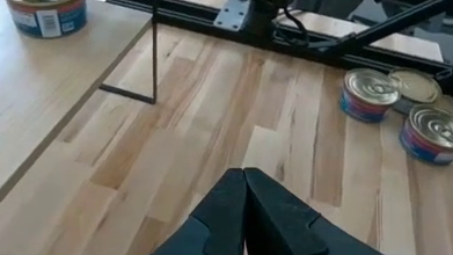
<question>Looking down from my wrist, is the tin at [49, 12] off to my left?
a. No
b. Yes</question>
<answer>b</answer>
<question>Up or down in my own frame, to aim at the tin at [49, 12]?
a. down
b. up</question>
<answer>b</answer>
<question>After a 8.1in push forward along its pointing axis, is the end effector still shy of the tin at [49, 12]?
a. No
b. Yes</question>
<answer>b</answer>
